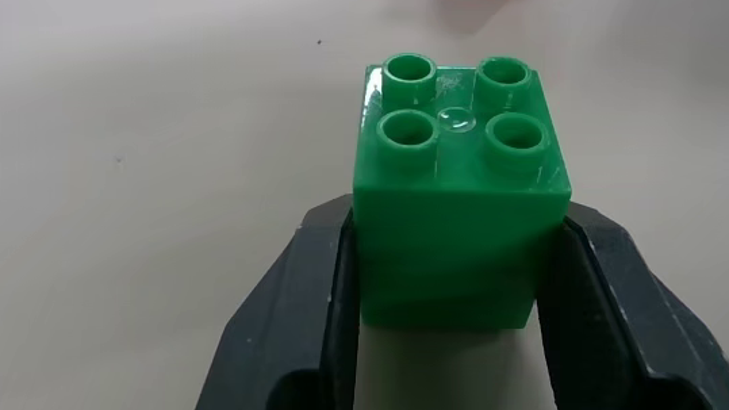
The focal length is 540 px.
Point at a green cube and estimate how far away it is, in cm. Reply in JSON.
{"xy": [464, 187], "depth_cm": 7.7}
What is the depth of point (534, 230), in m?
0.081
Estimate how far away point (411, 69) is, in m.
0.096
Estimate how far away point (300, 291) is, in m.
0.067
